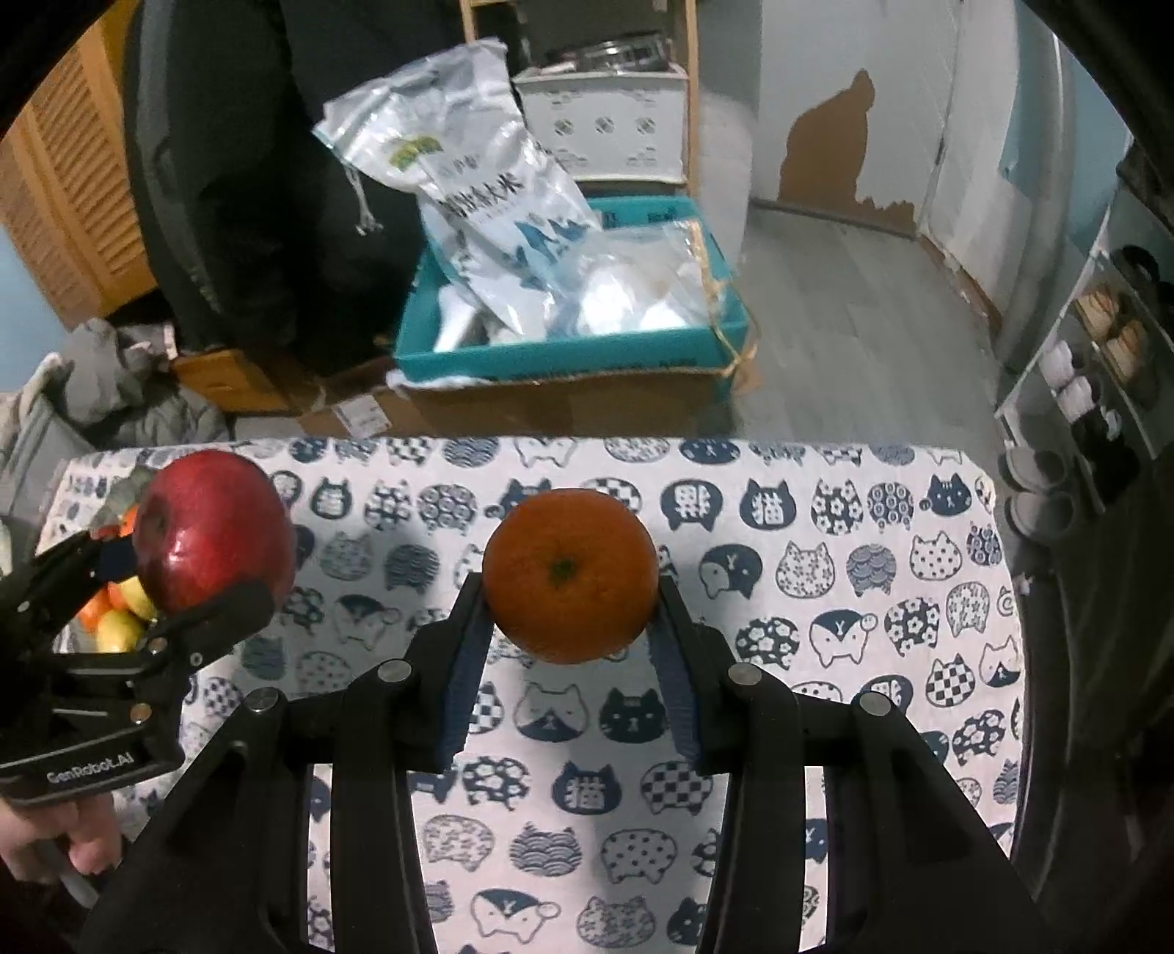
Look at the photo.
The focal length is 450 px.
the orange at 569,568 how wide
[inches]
About 1.6in.

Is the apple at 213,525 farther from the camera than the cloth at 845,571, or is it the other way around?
The cloth.

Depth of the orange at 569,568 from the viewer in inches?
About 3.8in.

